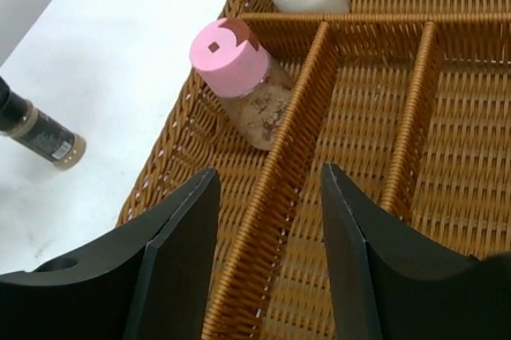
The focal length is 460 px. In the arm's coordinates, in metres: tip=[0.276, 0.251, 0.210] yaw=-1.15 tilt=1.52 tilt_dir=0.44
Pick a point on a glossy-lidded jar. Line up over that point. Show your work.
Glossy-lidded jar: at (253, 89)
Going straight down, the gripper lands at: (385, 307)
Gap right in the picture ≈ -0.059 m
Gap up in the picture ≈ 0.135 m
Picture right, in the arm's axes = (cos(yaw), sin(yaw)) = (cos(-1.15), sin(-1.15)) = (0.408, -0.913)
Picture up, in the arm's axes = (-sin(yaw), cos(yaw)) = (0.913, 0.408)
Move = gap right × picture right + gap up × picture up = -0.059 × (0.408, -0.913) + 0.135 × (0.913, 0.408) = (0.099, 0.109) m
Goal = tip + move = (0.276, 0.251) + (0.099, 0.109) = (0.375, 0.360) m
Length of the move = √(0.099² + 0.109²) = 0.147 m
Lined up before the move (within 0.02 m)? 0.147 ≥ 0.02, so no
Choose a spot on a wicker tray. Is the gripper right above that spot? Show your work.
Wicker tray: at (450, 95)
Going straight down, the gripper lands at: (385, 307)
Gap right in the picture ≈ 0.071 m
Gap up in the picture ≈ 0.147 m
Picture right, in the arm's axes = (cos(yaw), sin(yaw)) = (cos(-1.15), sin(-1.15)) = (0.408, -0.913)
Picture up, in the arm's axes = (-sin(yaw), cos(yaw)) = (0.913, 0.408)
Move = gap right × picture right + gap up × picture up = 0.071 × (0.408, -0.913) + 0.147 × (0.913, 0.408) = (0.163, -0.005) m
Goal = tip + move = (0.276, 0.251) + (0.163, -0.005) = (0.439, 0.246) m
Length of the move = √(0.163² + (-0.005)²) = 0.163 m
Lined up (within 0.02 m)? 0.163 ≥ 0.02, so no
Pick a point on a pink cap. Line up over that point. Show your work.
Pink cap: at (230, 58)
Going straight down, the gripper lands at: (385, 307)
Gap right in the picture ≈ -0.060 m
Gap up in the picture ≈ 0.137 m
Picture right, in the arm's axes = (cos(yaw), sin(yaw)) = (cos(-1.15), sin(-1.15)) = (0.408, -0.913)
Picture up, in the arm's axes = (-sin(yaw), cos(yaw)) = (0.913, 0.408)
Move = gap right × picture right + gap up × picture up = -0.060 × (0.408, -0.913) + 0.137 × (0.913, 0.408) = (0.101, 0.111) m
Goal = tip + move = (0.276, 0.251) + (0.101, 0.111) = (0.377, 0.362) m
Length of the move = √(0.101² + 0.111²) = 0.150 m
Lined up before the move (within 0.02 m)? 0.150 ≥ 0.02, so no
